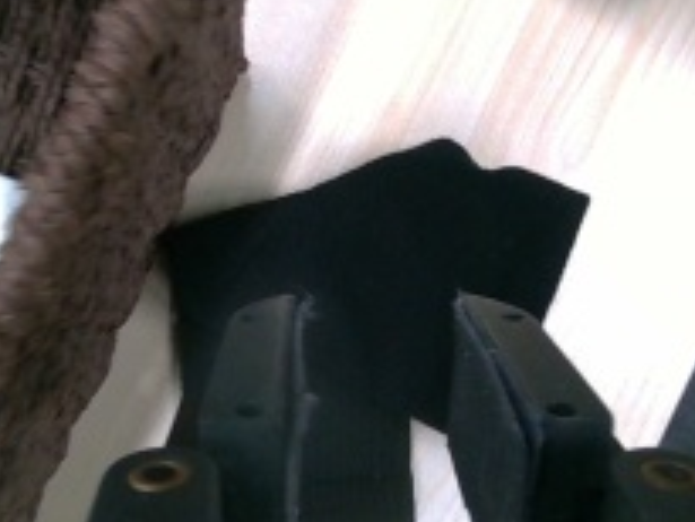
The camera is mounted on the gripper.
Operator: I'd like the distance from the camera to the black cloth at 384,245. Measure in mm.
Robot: 219 mm
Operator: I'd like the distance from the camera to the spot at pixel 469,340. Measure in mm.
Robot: 102 mm
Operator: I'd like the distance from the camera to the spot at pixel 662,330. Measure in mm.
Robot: 256 mm
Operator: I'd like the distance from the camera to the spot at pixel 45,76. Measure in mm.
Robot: 213 mm
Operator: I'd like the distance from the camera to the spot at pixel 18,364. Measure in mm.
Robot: 110 mm
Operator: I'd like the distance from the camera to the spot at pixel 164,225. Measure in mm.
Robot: 203 mm
